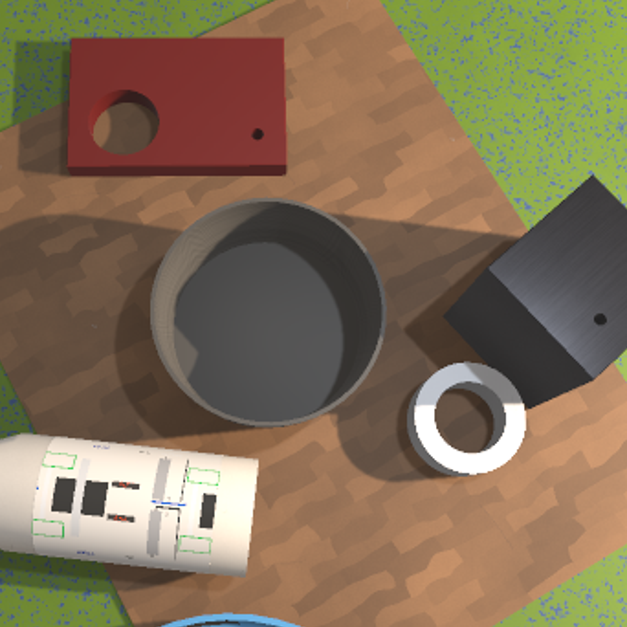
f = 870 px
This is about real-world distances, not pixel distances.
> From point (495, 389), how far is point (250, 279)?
~122 mm
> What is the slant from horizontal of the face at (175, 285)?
~83 degrees
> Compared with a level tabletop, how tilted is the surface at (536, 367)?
~90 degrees
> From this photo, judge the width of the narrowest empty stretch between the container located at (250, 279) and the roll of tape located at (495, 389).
~28 mm
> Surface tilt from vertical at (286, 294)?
~90 degrees
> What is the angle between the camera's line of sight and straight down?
~15 degrees
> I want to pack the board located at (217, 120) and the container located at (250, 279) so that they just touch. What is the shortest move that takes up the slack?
~34 mm
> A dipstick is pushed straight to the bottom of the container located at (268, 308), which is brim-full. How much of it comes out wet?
~40 mm
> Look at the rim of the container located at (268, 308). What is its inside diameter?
~95 mm
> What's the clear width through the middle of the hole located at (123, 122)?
~34 mm
